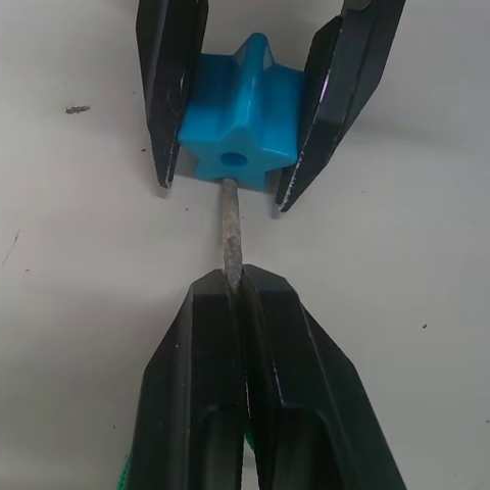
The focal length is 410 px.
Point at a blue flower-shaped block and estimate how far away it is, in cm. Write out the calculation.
Location: (236, 114)
Edge pixels: (231, 178), (259, 33)
Size in the image = sqrt((259 - 231)^2 + (178 - 33)^2) = 148 px
Real size: about 3.8 cm
Distance = focal length * real size / size in the image = 410 * 3.8 / 148 = 10.5 cm
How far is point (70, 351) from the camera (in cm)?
10.1
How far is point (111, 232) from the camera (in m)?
0.113
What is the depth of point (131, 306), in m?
0.106
